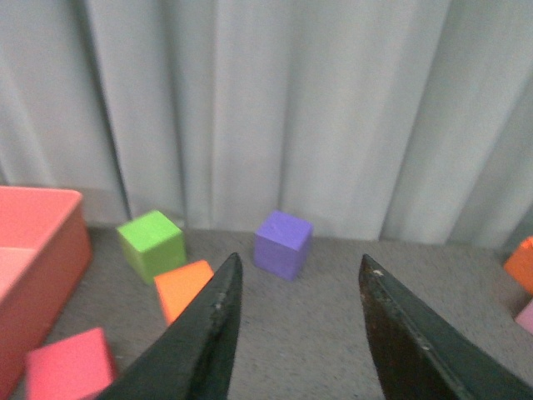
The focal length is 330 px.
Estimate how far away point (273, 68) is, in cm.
37.6
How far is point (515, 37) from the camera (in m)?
0.359
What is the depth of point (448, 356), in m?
0.062
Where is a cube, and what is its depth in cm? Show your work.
Location: (284, 235)
Edges: (271, 271), (291, 216)
Size in the image = sqrt((291 - 271)^2 + (271 - 216)^2) = 59 px
True size: about 8.2 cm
Depth = focal length * true size / size in the image = 330 * 8.2 / 59 = 45.9 cm
